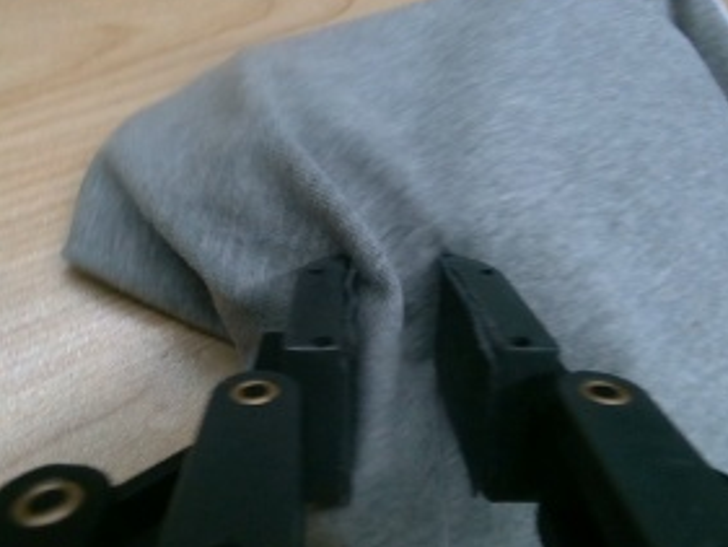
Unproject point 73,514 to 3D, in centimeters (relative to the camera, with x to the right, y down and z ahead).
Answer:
(-2.9, 2.4, 5.4)

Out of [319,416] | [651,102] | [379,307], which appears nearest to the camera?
[319,416]

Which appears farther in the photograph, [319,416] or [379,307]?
[379,307]

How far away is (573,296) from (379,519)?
0.052 meters

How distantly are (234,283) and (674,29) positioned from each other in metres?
0.161

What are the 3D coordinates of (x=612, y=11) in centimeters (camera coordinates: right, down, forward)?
(7.2, -7.6, 16.6)

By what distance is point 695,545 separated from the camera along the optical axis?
0.049m

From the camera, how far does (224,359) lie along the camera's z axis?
0.110 m

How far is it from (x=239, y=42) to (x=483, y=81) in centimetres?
7.5

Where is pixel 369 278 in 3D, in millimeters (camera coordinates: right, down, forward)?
(1, 1, 98)

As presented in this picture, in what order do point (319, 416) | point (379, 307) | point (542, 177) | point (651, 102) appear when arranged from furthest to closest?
1. point (651, 102)
2. point (542, 177)
3. point (379, 307)
4. point (319, 416)

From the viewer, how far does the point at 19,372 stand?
10.6 centimetres

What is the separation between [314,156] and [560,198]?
0.193 ft

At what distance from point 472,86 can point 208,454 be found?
0.344 ft

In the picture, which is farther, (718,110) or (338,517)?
(718,110)

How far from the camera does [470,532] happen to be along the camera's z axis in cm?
9.1

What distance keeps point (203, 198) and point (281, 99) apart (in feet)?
0.090

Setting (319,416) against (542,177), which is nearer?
(319,416)

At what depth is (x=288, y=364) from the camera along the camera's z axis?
0.074 metres

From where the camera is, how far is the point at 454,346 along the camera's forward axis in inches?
3.52

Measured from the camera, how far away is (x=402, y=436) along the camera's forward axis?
9.4 cm

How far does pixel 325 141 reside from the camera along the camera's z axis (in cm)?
11.0

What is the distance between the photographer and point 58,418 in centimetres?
10.4
